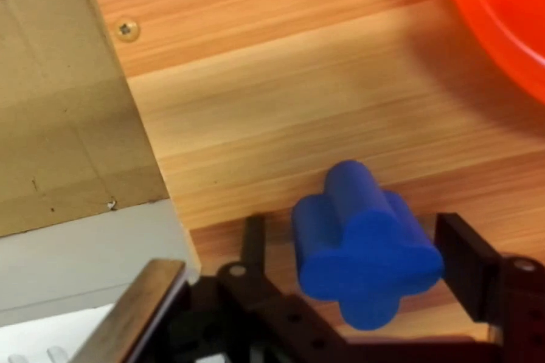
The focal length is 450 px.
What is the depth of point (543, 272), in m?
0.12
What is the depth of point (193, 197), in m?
0.16
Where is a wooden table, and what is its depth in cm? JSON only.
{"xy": [281, 118], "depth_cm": 15.0}
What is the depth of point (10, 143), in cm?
25.3
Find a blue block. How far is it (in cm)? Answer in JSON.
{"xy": [365, 257], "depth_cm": 13.0}
